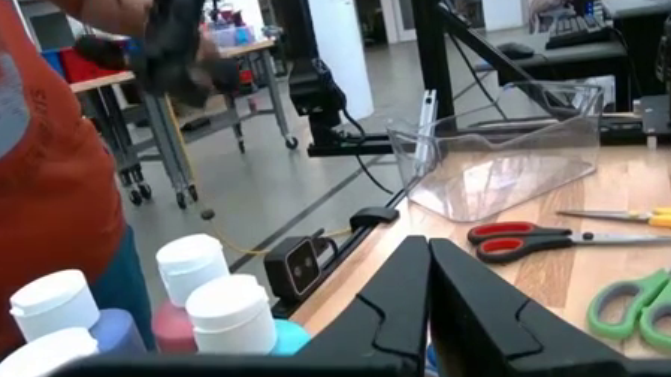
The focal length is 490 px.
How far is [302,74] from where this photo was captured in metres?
0.848

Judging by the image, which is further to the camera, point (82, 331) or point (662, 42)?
point (662, 42)

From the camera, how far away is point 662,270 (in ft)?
1.256

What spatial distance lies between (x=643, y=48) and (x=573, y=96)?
521 mm

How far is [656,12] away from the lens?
0.978 meters

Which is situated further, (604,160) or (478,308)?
(604,160)

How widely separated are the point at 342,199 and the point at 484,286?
266.6 centimetres

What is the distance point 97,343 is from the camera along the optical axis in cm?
21.5

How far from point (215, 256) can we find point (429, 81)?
619mm

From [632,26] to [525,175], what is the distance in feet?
2.404

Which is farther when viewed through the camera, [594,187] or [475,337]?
[594,187]

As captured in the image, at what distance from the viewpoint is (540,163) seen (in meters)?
0.574

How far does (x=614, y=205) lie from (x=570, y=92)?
23.8cm

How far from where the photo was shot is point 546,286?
1.349ft

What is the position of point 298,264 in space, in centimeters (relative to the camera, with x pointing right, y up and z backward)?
(-3.4, -7.2, -47.4)

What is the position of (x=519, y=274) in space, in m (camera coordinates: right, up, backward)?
(0.170, -0.080, -0.437)

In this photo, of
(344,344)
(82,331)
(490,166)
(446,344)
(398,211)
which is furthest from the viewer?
(398,211)

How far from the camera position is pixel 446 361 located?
0.277 ft

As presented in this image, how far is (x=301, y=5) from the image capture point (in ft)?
2.559

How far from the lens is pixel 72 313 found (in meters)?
0.212

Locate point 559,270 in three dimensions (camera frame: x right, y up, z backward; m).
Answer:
(0.205, -0.075, -0.428)

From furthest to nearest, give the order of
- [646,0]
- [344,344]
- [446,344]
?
[646,0] → [446,344] → [344,344]
